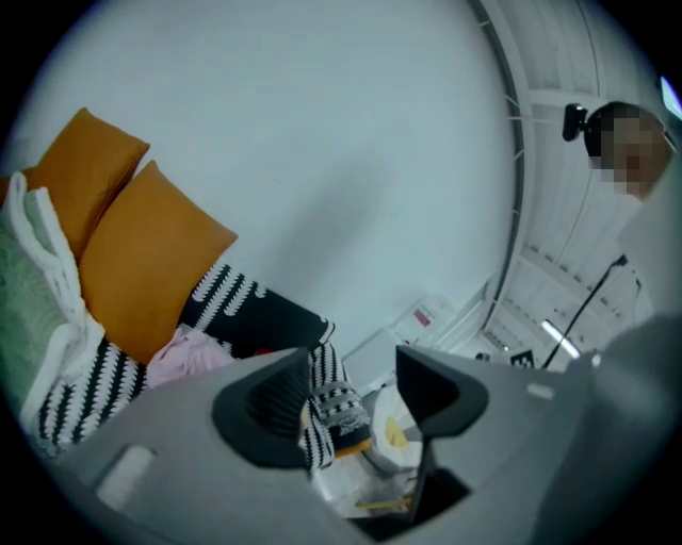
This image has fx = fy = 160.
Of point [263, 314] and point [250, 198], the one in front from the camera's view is point [250, 198].
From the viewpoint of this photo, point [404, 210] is 35.2 in away.
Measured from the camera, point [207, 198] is 19.4 in away.
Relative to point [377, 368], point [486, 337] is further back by 140.8 in.
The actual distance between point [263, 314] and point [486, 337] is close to 299.1 in.
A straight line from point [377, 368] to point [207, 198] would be 63.7 in long.
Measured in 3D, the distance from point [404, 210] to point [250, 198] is 31.8 in.
